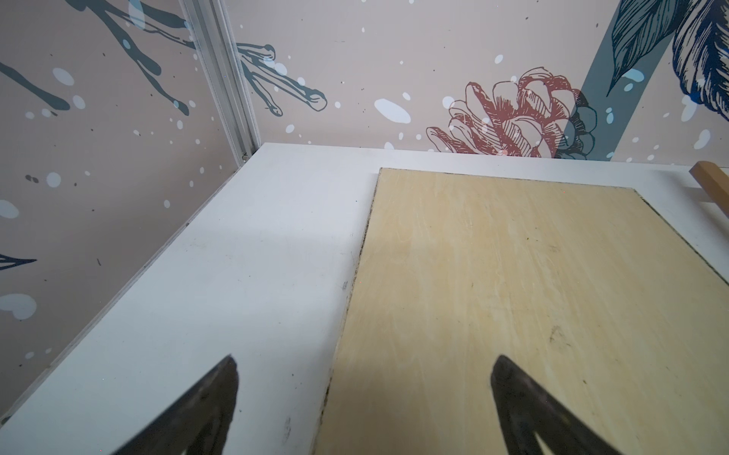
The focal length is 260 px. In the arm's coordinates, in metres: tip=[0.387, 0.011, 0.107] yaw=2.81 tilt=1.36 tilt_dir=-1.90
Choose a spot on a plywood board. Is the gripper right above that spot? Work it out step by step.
Plywood board: at (548, 273)
Spot straight below the gripper: (364, 430)
Gap right in the picture: about 0.154 m
Gap up in the picture: about 0.099 m
Picture right, in the arm's axes = (cos(yaw), sin(yaw)) = (cos(2.81), sin(2.81)) = (-0.946, 0.326)
Picture up, in the arm's axes = (-sin(yaw), cos(yaw)) = (-0.326, -0.946)
Move = gap right * picture right + gap up * picture up = 0.154 * (-0.946, 0.326) + 0.099 * (-0.326, -0.946) = (-0.178, -0.043) m
Target = tip + move = (0.387, 0.011) + (-0.178, -0.043) = (0.209, -0.032) m
Distance to move = sqrt((-0.178)^2 + (-0.043)^2) = 0.183 m
Lined up (within 0.02 m)? 0.183 >= 0.02, so no
